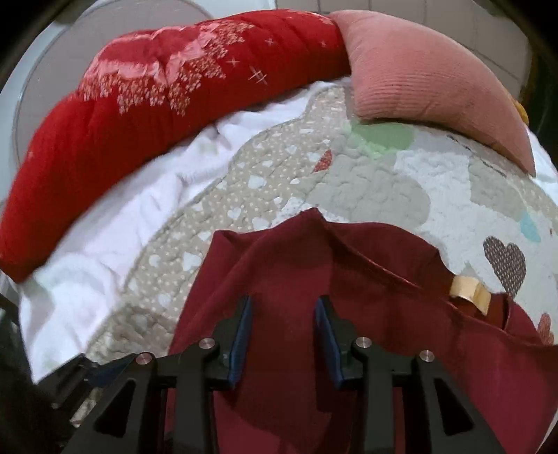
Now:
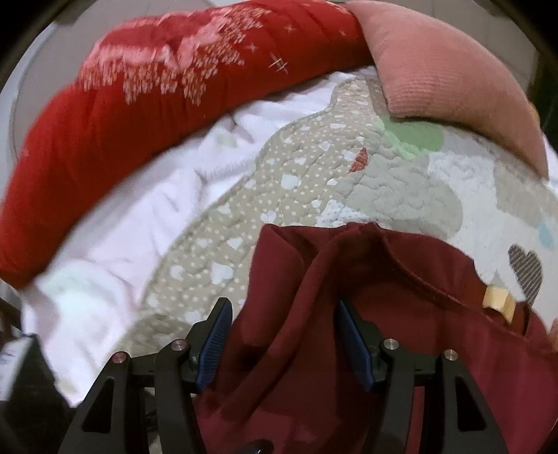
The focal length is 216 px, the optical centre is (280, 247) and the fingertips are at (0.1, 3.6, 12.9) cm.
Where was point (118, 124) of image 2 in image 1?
[112, 133]
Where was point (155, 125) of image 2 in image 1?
[145, 135]
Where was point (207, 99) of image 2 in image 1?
[191, 111]
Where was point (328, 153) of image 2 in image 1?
[294, 156]
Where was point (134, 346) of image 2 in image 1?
[115, 326]
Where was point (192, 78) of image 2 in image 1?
[177, 91]
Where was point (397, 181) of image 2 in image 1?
[360, 178]
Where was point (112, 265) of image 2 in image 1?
[103, 257]
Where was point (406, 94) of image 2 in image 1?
[372, 96]
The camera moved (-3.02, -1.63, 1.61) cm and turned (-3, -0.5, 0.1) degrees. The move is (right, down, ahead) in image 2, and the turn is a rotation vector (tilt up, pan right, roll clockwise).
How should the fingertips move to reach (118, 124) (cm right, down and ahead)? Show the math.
Same point in image 1: (112, 133)
Lens distortion: too large to triangulate
Depth by eye ≈ 15.3 cm
Right of the camera ≈ -17.4 cm
Down from the camera ≈ -13.2 cm
From the fingertips = (right, down, depth) - fingertips = (-17.4, -13.2, 15.3) - (0.1, 3.6, 12.9) = (-17.5, -16.8, 2.4) cm
Between the fingers? no
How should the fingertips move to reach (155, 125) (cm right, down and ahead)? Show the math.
Same point in image 1: (145, 135)
Lens distortion: too large to triangulate
Depth by eye ≈ 18.6 cm
Right of the camera ≈ -14.2 cm
Down from the camera ≈ -13.9 cm
From the fingertips = (right, down, depth) - fingertips = (-14.2, -13.9, 18.6) - (0.1, 3.6, 12.9) = (-14.3, -17.5, 5.7) cm
Between the fingers? no
